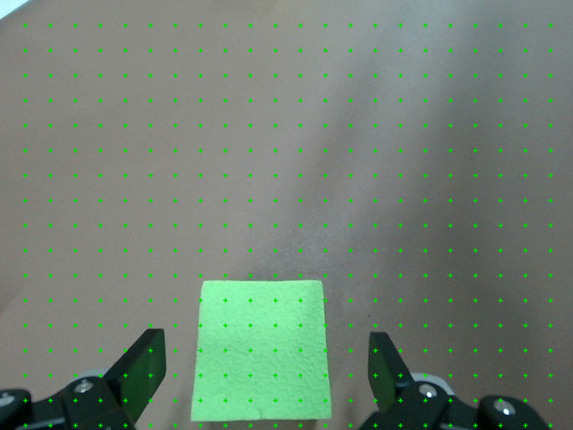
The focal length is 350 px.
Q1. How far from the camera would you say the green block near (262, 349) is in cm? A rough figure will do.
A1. roughly 15 cm

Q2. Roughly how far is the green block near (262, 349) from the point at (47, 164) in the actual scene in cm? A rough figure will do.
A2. roughly 23 cm

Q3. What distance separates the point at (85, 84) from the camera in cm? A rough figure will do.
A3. roughly 31 cm

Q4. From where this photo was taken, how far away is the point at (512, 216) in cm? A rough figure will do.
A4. roughly 25 cm

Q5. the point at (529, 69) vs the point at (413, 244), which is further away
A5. the point at (529, 69)

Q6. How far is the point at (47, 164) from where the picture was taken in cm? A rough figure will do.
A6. roughly 27 cm

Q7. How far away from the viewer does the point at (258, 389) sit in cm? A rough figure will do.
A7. roughly 15 cm

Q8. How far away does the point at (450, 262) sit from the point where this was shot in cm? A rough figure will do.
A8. roughly 24 cm

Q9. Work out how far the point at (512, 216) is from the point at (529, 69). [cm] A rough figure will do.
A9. roughly 17 cm

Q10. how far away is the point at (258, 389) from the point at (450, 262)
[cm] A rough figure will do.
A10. roughly 16 cm

